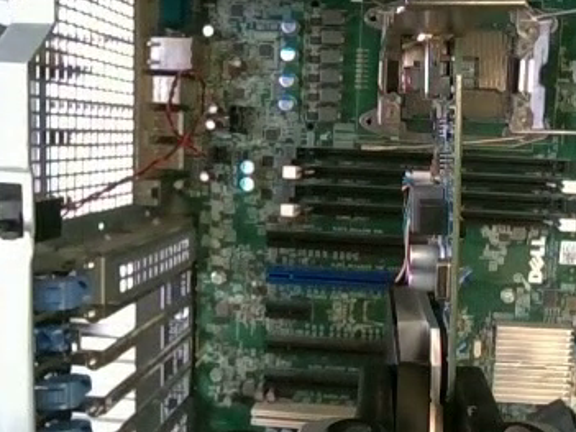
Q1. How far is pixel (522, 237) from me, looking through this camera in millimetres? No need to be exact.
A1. It's 340 mm away.

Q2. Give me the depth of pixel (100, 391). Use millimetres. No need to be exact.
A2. The camera is 282 mm from pixel (100, 391).

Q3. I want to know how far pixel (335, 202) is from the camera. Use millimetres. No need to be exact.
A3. It's 357 mm away.

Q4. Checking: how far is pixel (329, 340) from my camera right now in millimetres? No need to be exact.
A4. The depth is 366 mm.

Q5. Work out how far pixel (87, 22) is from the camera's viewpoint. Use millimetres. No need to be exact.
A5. Close to 286 mm.

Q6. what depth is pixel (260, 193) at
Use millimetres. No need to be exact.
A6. 368 mm or so.

